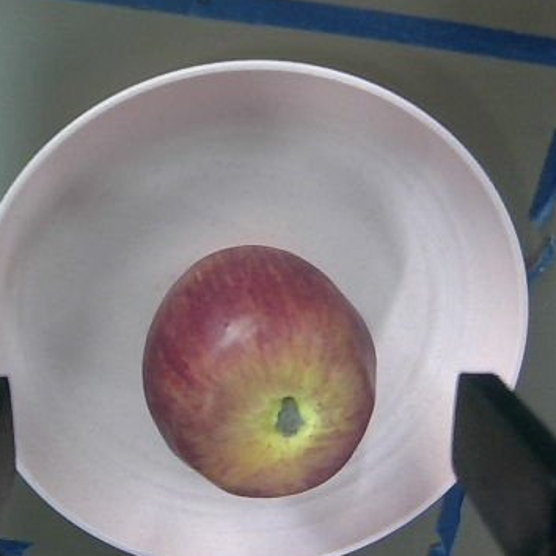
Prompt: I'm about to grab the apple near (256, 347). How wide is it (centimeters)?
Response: 7.5 cm

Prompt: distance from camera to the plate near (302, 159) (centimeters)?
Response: 26.2 cm

